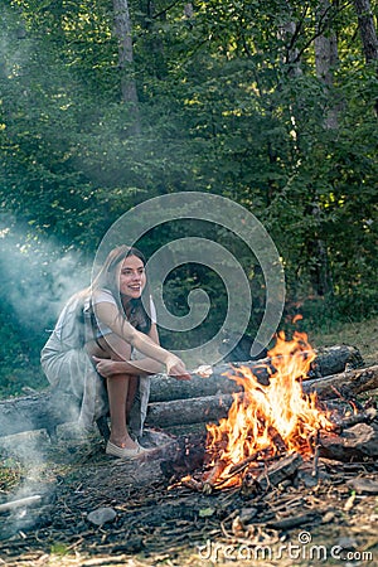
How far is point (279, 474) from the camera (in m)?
4.25
